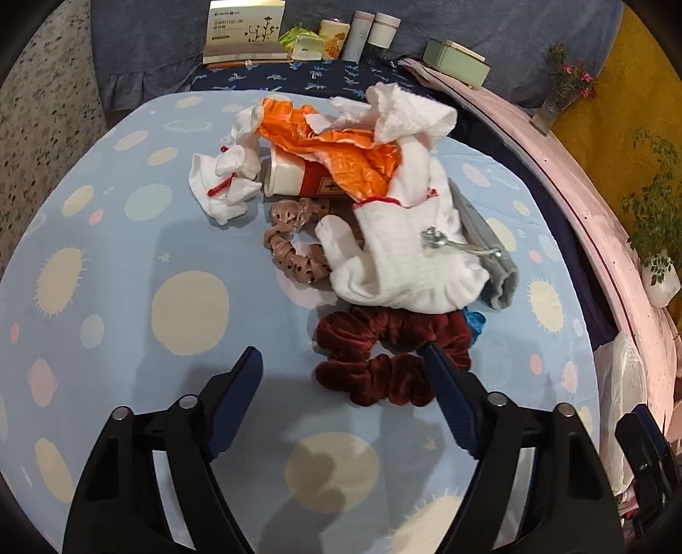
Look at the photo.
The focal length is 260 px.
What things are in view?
White glove, scrunchie, paper cup, orange wrapper, coiled brown band, crumpled white items, boxes, potted plants
Given 300 mm, is the dark red scrunchie at <384, 358> nearer the camera than that? Yes or no?
Yes.
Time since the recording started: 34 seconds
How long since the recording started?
34 seconds
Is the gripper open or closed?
Open
Camera distance of the tan scrunchie at <290, 250> in millimetres?
154 mm.
What distance is the blue dotted tablecloth at <128, 255> from the camera at in millimetres?
140 mm.
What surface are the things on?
They are on a surface covered with a light blue cloth with pale spots.
Work out how far the grey pouch at <489, 255> is from the camera's viewpoint. [millimetres]
141 mm.
